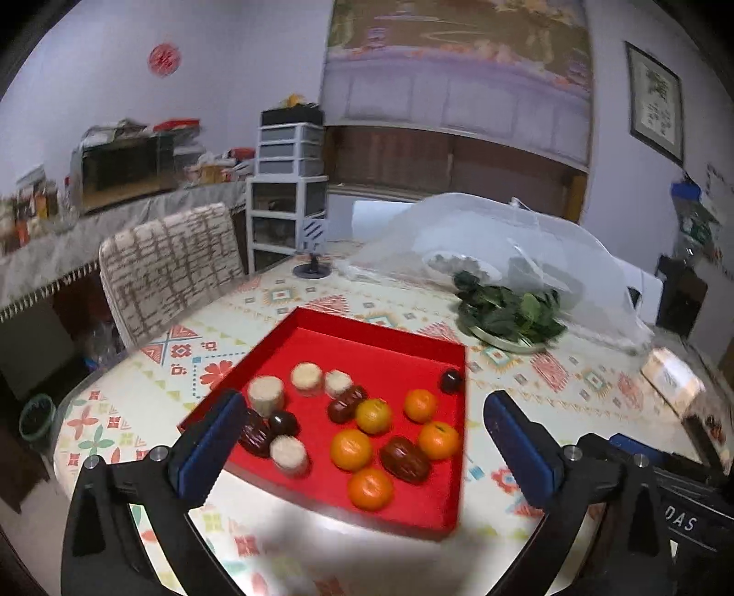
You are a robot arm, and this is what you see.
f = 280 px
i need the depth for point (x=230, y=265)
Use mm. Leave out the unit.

715

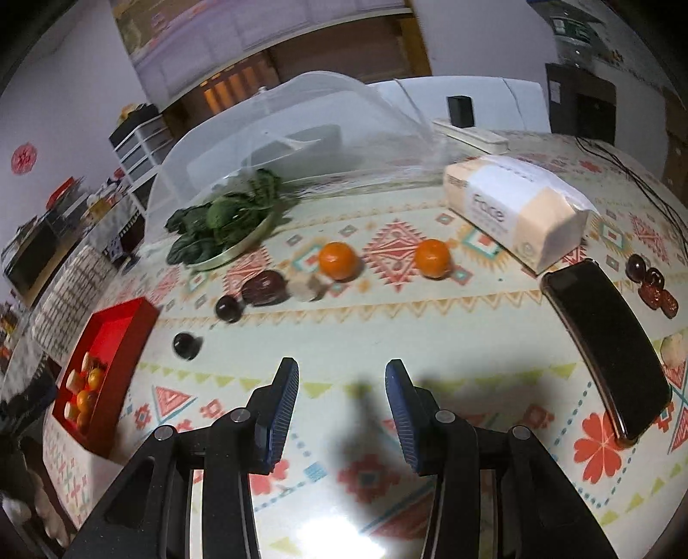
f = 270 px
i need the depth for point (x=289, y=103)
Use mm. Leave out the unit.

379

